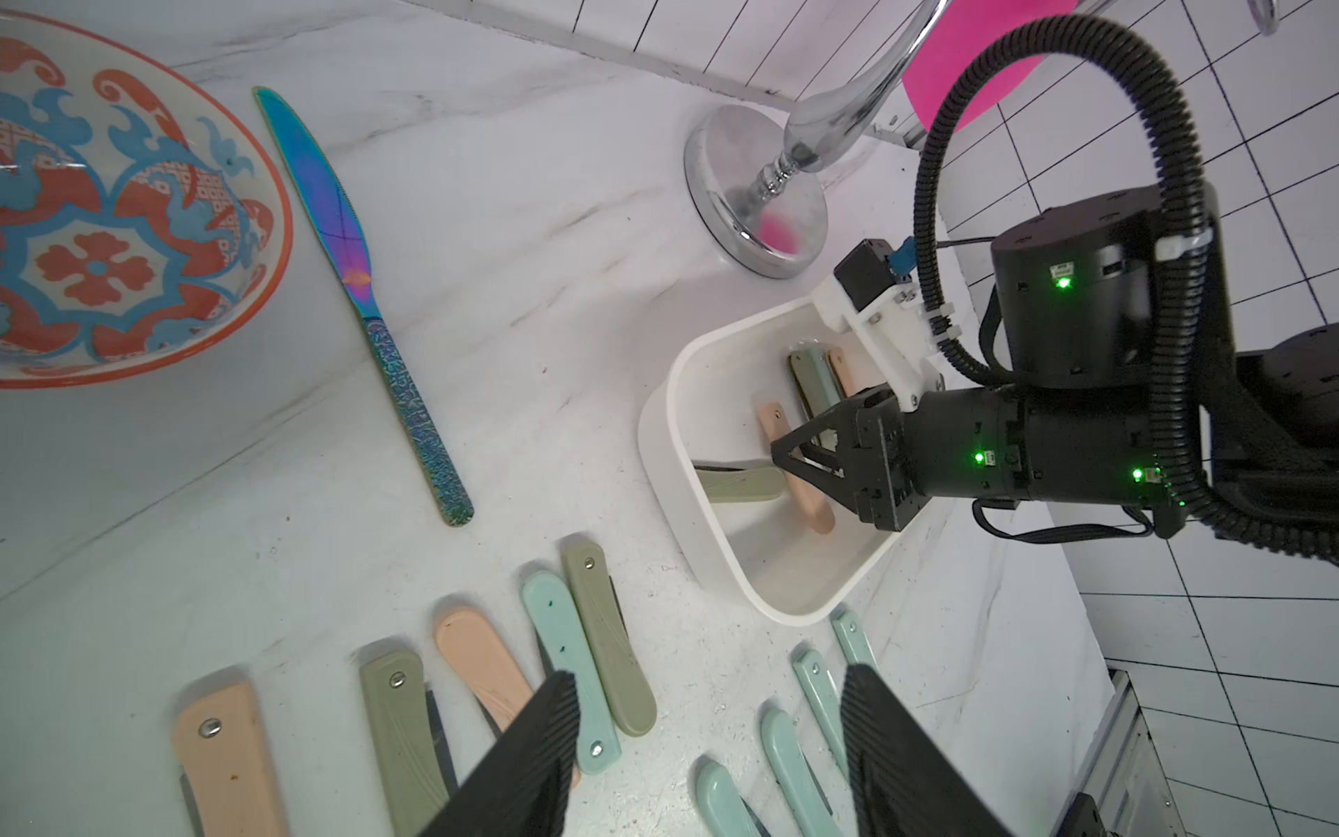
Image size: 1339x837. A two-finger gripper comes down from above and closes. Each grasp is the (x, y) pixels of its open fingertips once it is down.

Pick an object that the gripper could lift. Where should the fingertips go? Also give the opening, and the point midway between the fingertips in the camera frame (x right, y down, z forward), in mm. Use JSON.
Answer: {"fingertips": [[436, 593], [518, 721]], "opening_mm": 69, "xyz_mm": [-102, 105, 222]}

